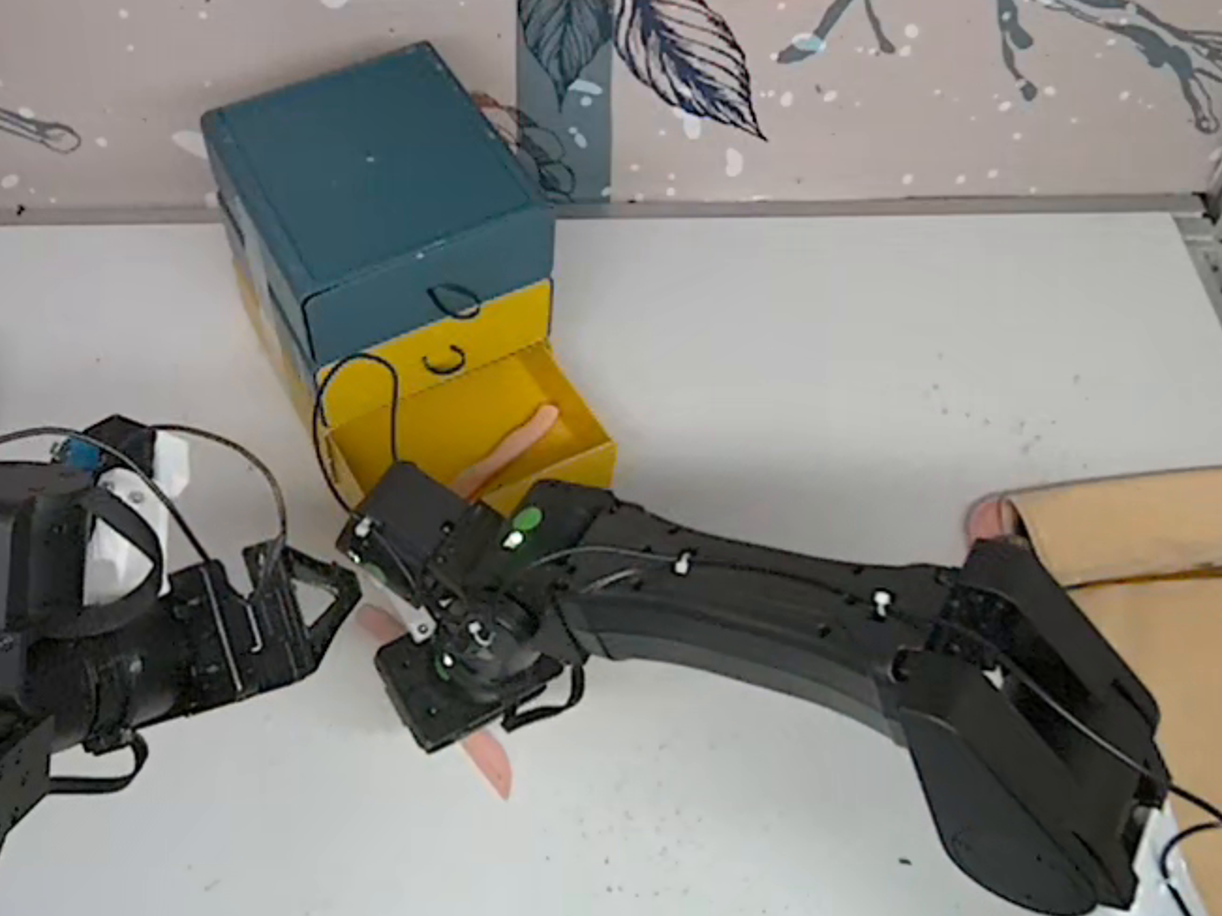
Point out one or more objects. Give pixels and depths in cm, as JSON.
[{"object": "teal yellow drawer cabinet", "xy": [389, 239], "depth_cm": 90.7}]
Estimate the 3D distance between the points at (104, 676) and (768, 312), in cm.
70.5
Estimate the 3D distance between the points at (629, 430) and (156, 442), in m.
0.48
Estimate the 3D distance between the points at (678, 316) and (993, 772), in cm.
66.8
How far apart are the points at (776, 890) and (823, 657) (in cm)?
37.3
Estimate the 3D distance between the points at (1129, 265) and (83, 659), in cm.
96.9
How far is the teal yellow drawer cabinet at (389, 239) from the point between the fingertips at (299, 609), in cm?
27.5
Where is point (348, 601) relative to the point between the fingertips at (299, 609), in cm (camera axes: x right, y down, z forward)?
3.1, -1.2, -4.2
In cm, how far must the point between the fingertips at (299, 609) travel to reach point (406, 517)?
7.8
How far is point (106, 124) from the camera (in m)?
1.21
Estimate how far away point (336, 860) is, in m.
0.87
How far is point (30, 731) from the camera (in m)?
0.52
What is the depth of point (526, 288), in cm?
98.3
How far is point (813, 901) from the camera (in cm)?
84.8
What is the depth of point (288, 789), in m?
0.88
